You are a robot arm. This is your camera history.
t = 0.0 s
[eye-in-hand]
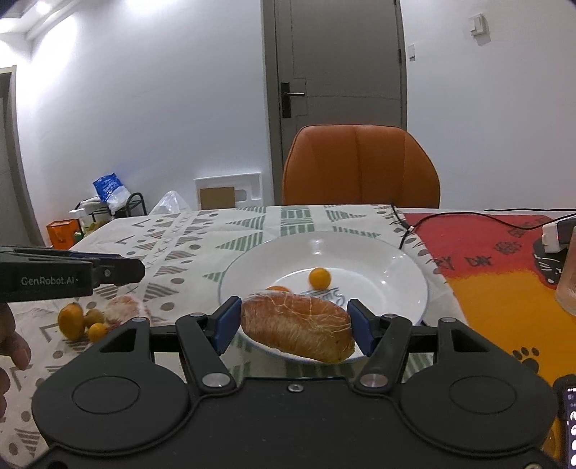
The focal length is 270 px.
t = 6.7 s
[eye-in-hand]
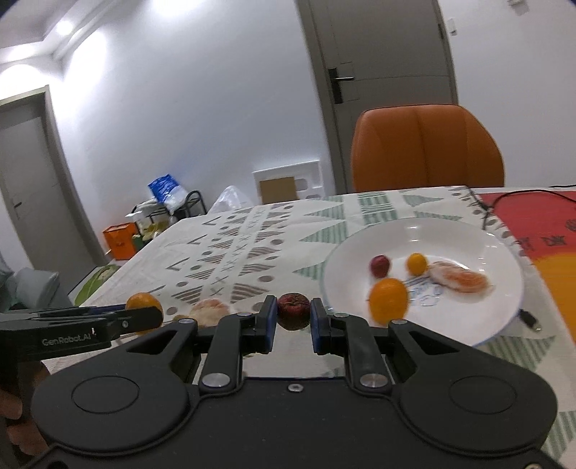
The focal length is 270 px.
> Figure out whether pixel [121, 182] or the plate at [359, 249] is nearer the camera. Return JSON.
{"answer": "plate at [359, 249]"}
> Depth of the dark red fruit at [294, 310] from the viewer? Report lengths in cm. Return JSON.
{"answer_cm": 13}
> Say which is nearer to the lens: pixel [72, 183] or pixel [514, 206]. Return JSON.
{"answer": "pixel [514, 206]"}
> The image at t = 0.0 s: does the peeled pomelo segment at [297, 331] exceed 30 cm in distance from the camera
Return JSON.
{"answer": false}
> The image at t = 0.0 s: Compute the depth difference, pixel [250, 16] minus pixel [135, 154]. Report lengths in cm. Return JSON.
{"answer_cm": -39}
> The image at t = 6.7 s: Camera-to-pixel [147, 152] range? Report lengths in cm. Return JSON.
{"answer_cm": 185}
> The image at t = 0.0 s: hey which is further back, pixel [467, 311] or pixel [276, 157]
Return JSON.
{"answer": "pixel [276, 157]"}
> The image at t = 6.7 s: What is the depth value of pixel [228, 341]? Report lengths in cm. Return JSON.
{"answer_cm": 8}
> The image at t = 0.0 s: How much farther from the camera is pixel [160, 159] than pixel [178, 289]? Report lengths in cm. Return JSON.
{"answer_cm": 135}
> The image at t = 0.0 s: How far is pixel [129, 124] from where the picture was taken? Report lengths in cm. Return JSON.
{"answer_cm": 154}
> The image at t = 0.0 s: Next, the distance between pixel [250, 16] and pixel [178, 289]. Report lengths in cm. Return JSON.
{"answer_cm": 175}
